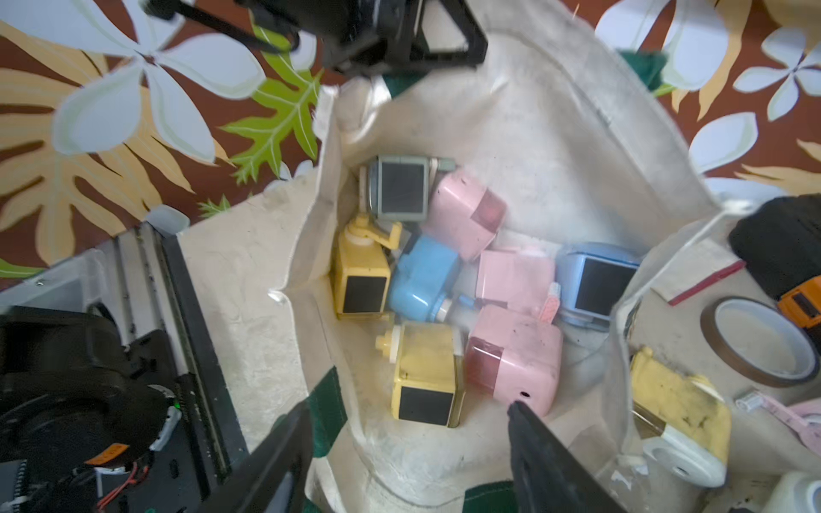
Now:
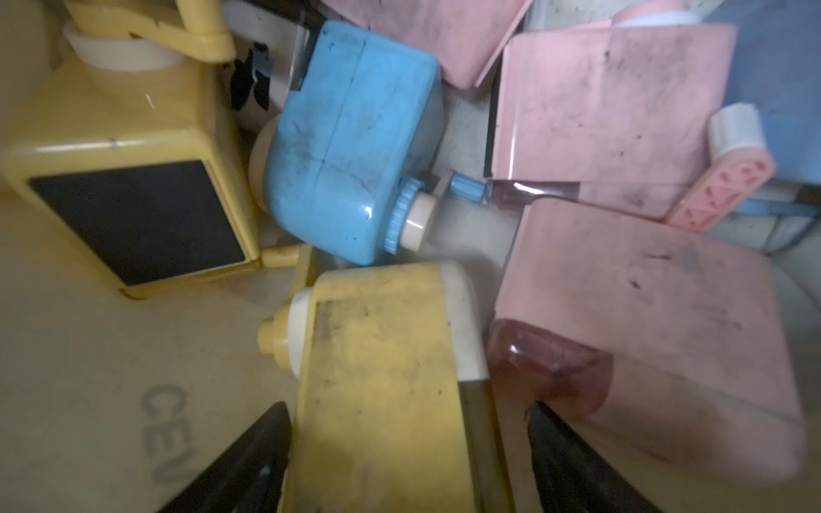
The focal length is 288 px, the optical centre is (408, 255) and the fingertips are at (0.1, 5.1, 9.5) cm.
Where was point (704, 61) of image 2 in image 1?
[545, 268]
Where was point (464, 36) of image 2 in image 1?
[468, 247]
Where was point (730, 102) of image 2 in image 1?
[553, 281]
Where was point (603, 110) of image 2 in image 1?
[514, 279]
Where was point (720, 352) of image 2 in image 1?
[536, 350]
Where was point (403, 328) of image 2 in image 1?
[436, 337]
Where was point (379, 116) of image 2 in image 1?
[436, 268]
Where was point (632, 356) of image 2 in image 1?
[509, 348]
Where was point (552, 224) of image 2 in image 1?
[490, 312]
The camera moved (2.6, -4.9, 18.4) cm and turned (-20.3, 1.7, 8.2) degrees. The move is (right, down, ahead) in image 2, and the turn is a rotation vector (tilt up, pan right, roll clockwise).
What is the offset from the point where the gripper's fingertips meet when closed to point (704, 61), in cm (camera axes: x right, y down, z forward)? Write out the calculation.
Same point in image 1: (545, 268)
Lens distortion: small
Corrected for the turn = (545, 268) rotated by (20.3, -1.7, -8.2) degrees = (535, 143)
Shift in x = 535 - 704 = -169 px
Pixels from centre = 535 - 408 = 127 px
Depth = (focal length * move right - pixels from centre * move ahead) / shift = (288 * 2.6 - 127 * 18.4) / (-169) = (748.8 - 2336.8) / (-169) = -1588 / (-169) = 9.4 cm
Right of the camera ≈ 9.7 cm
Down from the camera ≈ -5.9 cm
Offset = (right, down, depth) - fingertips = (9.7, -5.9, 9.4) - (0.1, 5.1, 9.5) = (9.6, -11.0, -0.1) cm
Would closing now pinch that exact spot? no
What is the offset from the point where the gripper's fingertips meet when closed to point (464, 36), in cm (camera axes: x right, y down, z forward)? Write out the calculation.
Same point in image 1: (468, 247)
Lens distortion: small, but non-square pixels can throw off triangulation
Depth by eye ≈ 10.6 cm
Right of the camera ≈ 2.0 cm
Down from the camera ≈ -7.5 cm
Offset = (right, down, depth) - fingertips = (2.0, -7.5, 10.6) - (0.1, 5.1, 9.5) = (1.9, -12.6, 1.1) cm
Would closing now pinch that exact spot? no
